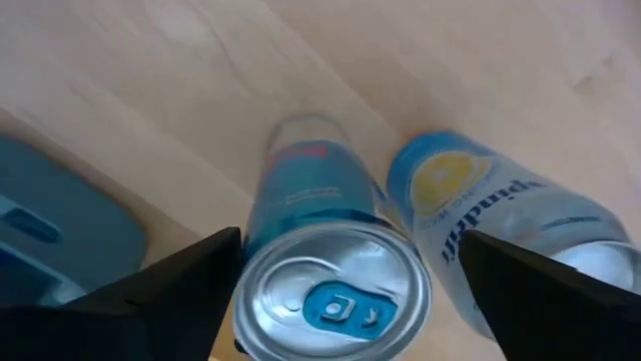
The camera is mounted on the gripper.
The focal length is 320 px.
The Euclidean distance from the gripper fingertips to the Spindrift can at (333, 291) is 1.2 inches.
